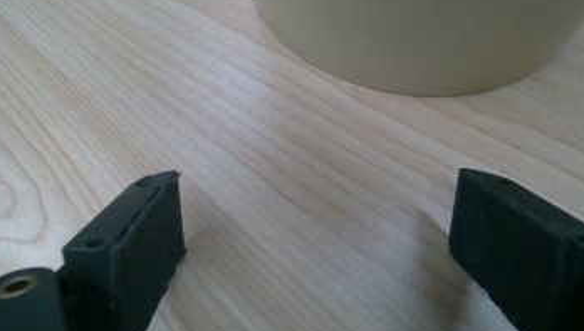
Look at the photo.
depth separation the point at (172,212) to the point at (136,5): 7.3cm
the point at (494,291)/the point at (341,160) closer to camera: the point at (494,291)
sensor-to-point at (118,69) distance: 13.5cm
the point at (128,215) range from camera: 6.4cm
line length the point at (118,69) to the point at (136,5): 3.6cm
measured distance the point at (128,215) to the point at (534,202): 7.5cm
